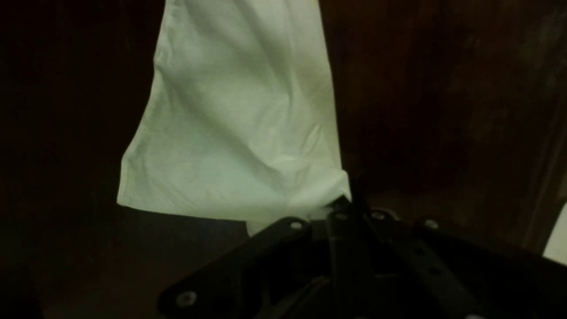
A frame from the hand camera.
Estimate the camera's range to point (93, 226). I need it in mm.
235
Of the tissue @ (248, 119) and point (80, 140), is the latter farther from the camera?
Yes
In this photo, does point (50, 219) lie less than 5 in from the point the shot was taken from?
No
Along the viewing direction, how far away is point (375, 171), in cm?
17.0
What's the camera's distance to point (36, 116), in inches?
8.1
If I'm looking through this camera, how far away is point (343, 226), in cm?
12.1
